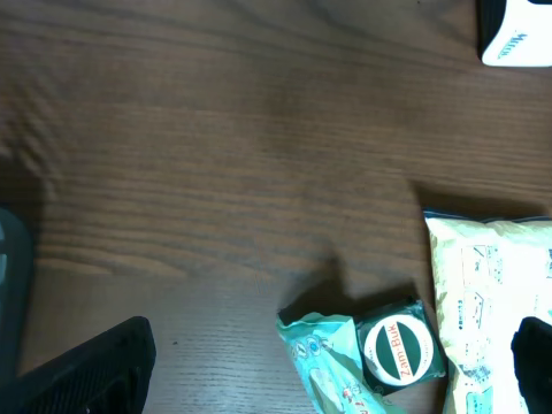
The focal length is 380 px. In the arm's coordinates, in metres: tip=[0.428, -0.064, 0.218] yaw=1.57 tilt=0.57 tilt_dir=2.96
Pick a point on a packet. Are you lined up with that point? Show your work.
Packet: pixel (503, 269)
Where the gripper would land: (298, 275)
Gap right in the picture: about 0.149 m
Gap up in the picture: about 0.008 m
Picture right, in the arm's axes = (cos(yaw), sin(yaw)) = (cos(1.57), sin(1.57)) = (0.001, 1.000)
Picture up, in the arm's axes = (-sin(yaw), cos(yaw)) = (-1.000, 0.001)
Move = gap right * picture right + gap up * picture up = 0.149 * (0.001, 1.000) + 0.008 * (-1.000, 0.001) = (-0.008, 0.149) m
New position = tip + move = (0.428, -0.064) + (-0.008, 0.149) = (0.420, 0.085) m
Distance to move = sqrt((-0.008)^2 + 0.149^2) = 0.149 m
Lined up (within 0.02 m)? 0.149 >= 0.02, so no
